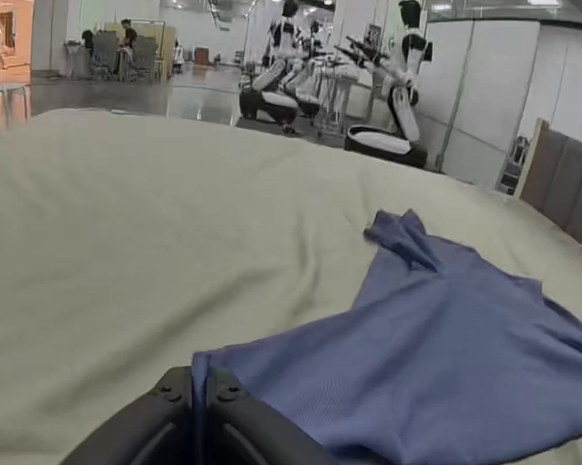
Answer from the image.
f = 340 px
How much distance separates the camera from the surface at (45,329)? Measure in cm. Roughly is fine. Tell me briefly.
Depth: 21 centimeters.
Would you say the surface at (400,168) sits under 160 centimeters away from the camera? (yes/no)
yes
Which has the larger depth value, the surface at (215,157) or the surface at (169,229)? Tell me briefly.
Farther: the surface at (215,157)
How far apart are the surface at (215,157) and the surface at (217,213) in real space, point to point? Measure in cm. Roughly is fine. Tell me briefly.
Estimated: 29 centimeters.
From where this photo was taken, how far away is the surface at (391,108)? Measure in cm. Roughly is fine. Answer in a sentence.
It's roughly 285 centimeters from the lens.
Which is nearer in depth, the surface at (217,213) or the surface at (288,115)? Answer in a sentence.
I'd say the surface at (217,213).
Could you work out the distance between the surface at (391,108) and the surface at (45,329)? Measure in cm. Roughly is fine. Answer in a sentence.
It comes to 311 centimeters.
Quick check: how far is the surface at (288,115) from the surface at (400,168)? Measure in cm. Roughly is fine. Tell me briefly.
Around 308 centimeters, point to point.
